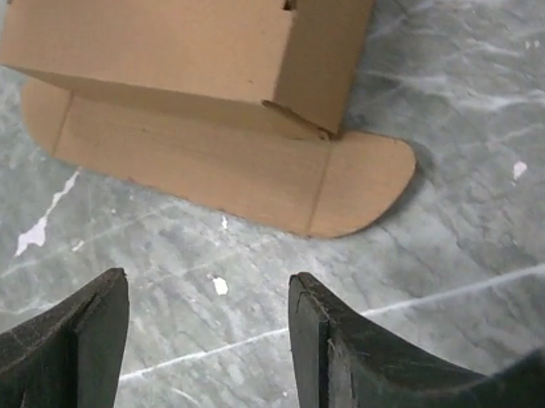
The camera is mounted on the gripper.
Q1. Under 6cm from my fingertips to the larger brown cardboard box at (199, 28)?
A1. no

